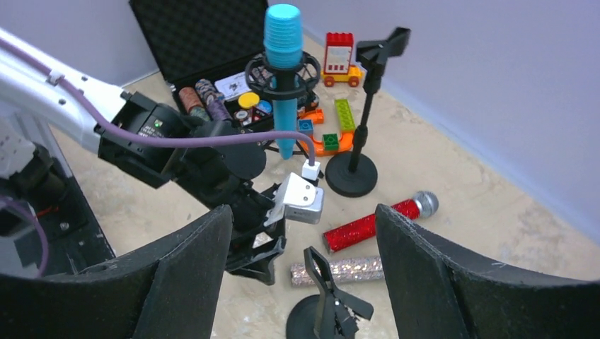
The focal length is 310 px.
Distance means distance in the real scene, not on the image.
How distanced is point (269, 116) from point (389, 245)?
1.954ft

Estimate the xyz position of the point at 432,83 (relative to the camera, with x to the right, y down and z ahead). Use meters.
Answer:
(0.295, -0.210, 0.710)

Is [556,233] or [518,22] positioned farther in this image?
[556,233]

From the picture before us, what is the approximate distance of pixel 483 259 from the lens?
0.08m

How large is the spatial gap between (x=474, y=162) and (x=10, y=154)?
85.5cm

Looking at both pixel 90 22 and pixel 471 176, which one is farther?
pixel 90 22

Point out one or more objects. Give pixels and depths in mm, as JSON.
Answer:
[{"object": "stand", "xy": [283, 75], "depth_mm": 363}]

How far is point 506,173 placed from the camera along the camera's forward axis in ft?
2.17

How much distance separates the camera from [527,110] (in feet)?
1.89

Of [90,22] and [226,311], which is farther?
[90,22]

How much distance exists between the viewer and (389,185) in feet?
2.10

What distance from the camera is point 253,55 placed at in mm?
808

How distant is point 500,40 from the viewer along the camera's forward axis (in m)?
0.55

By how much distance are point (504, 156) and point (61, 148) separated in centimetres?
98.0

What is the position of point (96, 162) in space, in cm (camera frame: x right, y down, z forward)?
(-45.5, -2.4, 66.2)

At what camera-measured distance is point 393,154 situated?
0.69 m

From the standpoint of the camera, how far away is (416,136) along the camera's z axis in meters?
0.71

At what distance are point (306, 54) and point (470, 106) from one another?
1.483 ft
